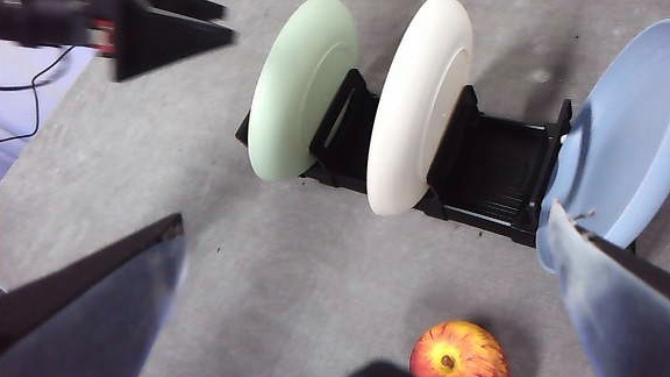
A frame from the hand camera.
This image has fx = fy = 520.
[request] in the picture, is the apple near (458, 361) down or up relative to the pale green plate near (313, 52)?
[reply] down
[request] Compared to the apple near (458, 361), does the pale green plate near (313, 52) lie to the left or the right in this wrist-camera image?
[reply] left
